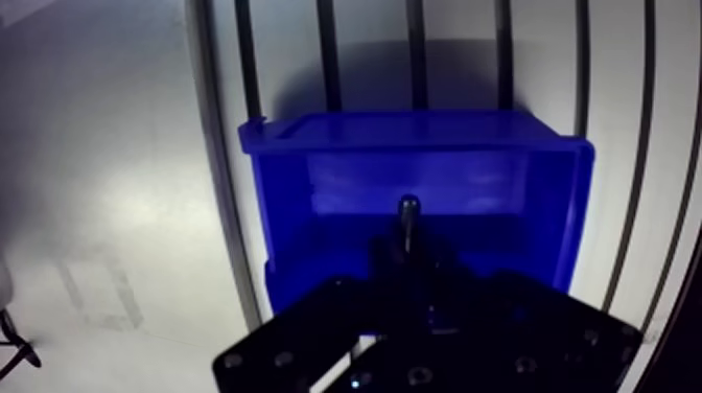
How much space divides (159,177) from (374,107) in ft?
0.496

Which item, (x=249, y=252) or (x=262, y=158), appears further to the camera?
(x=249, y=252)

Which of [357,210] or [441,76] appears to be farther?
[357,210]

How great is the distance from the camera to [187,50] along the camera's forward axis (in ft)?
0.713

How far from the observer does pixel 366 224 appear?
0.818 feet

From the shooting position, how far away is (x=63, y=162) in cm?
26.8

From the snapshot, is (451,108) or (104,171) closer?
(451,108)

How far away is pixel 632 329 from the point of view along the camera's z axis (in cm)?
9.2

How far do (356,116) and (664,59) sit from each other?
202 millimetres

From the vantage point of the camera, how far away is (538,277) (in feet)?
0.650

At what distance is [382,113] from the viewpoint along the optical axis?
0.220m

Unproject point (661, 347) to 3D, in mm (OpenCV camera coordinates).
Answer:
(306, 138, 264)

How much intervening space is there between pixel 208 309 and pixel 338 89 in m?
0.194

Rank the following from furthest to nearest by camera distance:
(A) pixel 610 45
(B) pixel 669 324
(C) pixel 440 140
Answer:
1. (B) pixel 669 324
2. (A) pixel 610 45
3. (C) pixel 440 140

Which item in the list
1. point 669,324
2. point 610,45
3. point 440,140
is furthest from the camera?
point 669,324

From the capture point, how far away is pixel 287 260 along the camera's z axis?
0.768ft

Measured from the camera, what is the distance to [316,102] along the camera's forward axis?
0.758 ft

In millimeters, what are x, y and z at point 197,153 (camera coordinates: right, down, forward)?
(-88, -30, 243)

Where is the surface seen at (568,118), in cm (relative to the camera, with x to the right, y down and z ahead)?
(13.8, -4.9, 20.5)

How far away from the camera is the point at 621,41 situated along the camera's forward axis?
179 millimetres

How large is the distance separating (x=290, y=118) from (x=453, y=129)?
105mm

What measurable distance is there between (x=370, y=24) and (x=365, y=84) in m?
0.035
